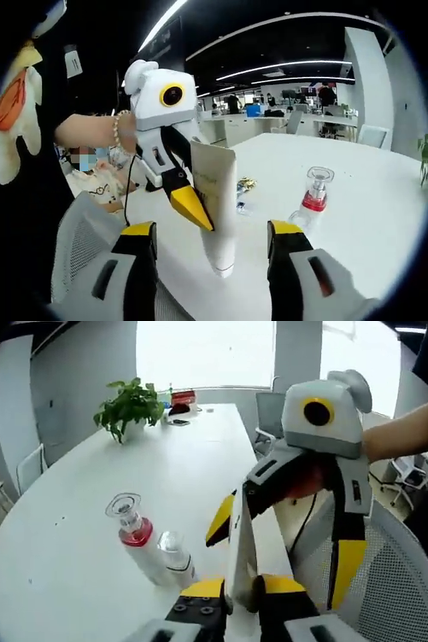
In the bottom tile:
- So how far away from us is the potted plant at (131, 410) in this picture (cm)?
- ~77.1 centimeters.
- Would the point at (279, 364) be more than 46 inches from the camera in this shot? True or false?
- True.
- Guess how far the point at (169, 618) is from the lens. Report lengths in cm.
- ~6.1 centimeters.
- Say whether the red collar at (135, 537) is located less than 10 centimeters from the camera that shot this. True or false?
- False.
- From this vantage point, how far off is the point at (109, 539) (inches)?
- ~13.4 inches.
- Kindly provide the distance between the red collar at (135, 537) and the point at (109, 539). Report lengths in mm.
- ~222 millimeters.
